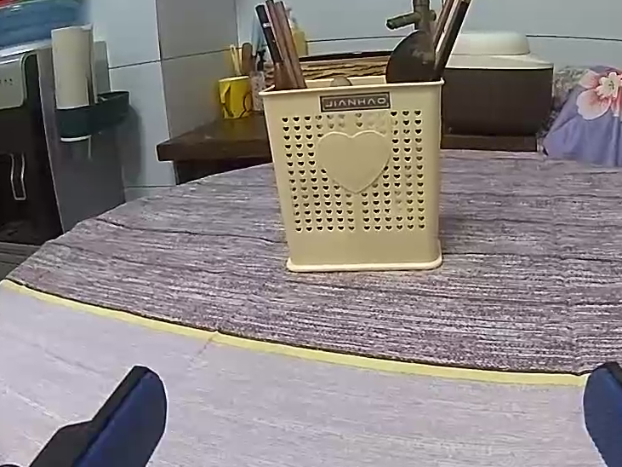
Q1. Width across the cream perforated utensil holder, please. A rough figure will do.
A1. ~5 inches

